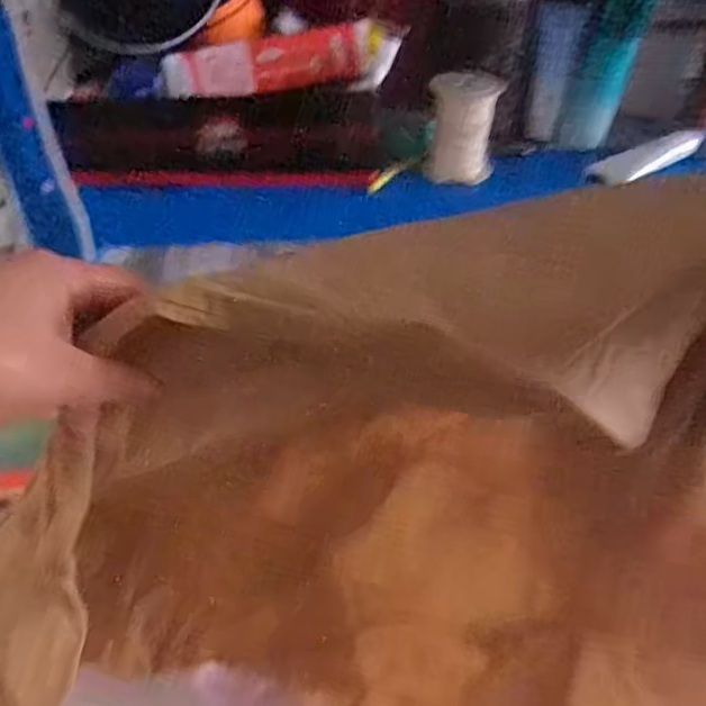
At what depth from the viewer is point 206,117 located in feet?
2.04

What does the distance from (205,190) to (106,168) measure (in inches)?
3.58

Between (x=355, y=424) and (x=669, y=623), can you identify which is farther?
(x=355, y=424)

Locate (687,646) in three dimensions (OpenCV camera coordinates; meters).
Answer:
(0.200, 0.176, 0.406)

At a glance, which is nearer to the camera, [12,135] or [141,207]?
[12,135]

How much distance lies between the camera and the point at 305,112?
634 millimetres

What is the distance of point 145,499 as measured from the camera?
0.62 metres

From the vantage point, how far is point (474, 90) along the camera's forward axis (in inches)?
24.76

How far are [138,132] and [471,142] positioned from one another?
0.31 m

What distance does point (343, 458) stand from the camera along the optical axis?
1.737ft

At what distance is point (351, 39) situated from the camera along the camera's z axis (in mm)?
598

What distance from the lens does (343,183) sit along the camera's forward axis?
66.5cm

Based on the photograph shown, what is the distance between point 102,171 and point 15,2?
149 mm

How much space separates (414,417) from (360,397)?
40 millimetres

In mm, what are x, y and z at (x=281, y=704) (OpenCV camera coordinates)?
(-128, 628, 1213)

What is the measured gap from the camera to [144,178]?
0.63m

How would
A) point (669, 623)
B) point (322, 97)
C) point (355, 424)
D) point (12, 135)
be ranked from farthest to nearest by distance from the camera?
1. point (322, 97)
2. point (12, 135)
3. point (355, 424)
4. point (669, 623)

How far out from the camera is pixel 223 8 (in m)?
0.61

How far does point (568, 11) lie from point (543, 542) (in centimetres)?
49.9

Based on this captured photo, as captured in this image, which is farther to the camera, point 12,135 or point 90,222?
point 90,222

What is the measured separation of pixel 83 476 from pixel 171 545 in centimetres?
35.5

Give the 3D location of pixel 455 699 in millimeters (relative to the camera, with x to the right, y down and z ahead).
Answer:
(77, 260, 509)

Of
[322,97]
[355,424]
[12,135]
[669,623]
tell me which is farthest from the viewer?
[322,97]
